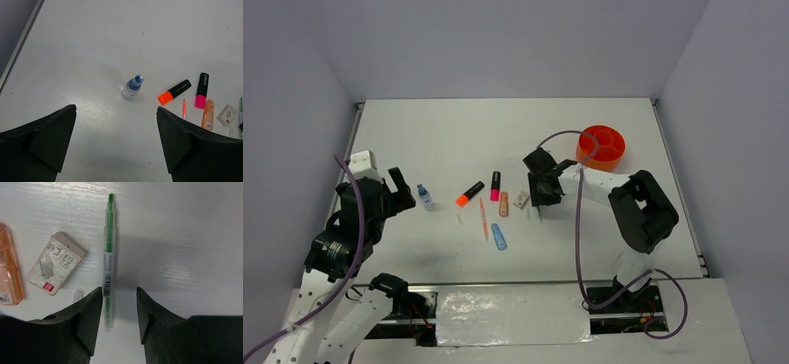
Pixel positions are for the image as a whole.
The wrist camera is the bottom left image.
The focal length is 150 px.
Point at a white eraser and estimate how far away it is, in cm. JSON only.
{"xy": [56, 263], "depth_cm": 12.7}
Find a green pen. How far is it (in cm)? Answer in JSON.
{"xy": [108, 250], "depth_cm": 13.5}
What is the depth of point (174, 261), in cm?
13.7
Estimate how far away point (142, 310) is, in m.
0.096
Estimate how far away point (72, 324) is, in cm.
6.7
